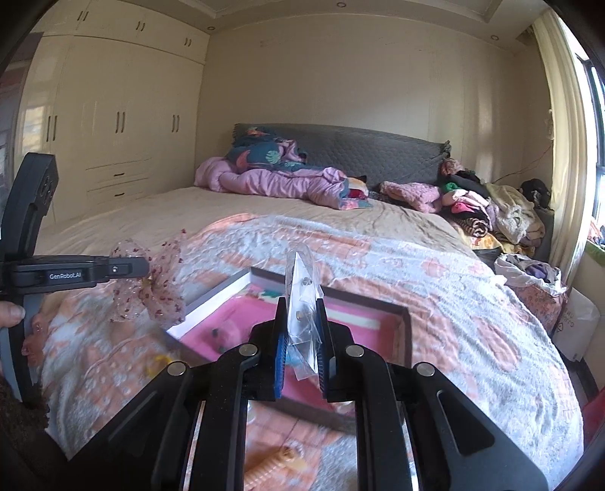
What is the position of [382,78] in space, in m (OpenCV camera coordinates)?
(0.814, -1.697, 1.756)

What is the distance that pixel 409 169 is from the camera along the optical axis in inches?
70.31

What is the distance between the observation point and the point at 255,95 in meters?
2.196

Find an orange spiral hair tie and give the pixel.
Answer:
[271, 464]

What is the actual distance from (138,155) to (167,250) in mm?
2502

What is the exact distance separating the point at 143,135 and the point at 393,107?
258.5 centimetres

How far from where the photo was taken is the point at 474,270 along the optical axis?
0.594 m

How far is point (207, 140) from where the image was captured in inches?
100.41

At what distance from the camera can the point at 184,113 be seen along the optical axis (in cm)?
226.3

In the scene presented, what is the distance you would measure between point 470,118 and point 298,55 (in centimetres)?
194.2

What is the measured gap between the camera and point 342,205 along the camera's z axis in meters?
1.263

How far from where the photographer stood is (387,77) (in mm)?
1736

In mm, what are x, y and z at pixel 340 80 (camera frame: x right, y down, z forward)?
(411, -1714, 1892)

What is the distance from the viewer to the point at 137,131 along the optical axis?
1735 millimetres

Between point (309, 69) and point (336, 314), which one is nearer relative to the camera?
point (336, 314)

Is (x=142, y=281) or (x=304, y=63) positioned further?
(x=304, y=63)

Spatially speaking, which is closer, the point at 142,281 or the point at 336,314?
the point at 142,281

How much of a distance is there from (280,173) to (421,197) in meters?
0.972
